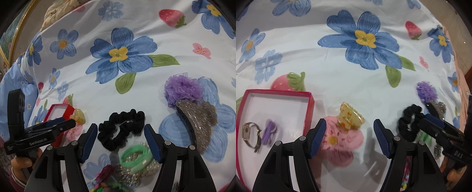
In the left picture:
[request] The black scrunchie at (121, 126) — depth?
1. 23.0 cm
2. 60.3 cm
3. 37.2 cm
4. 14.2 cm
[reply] 4.
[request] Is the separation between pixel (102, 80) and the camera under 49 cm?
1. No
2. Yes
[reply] 2.
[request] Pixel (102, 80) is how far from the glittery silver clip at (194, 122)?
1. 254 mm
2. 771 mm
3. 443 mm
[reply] 1.
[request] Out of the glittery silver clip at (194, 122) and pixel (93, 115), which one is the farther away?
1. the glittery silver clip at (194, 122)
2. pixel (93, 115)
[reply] 2.
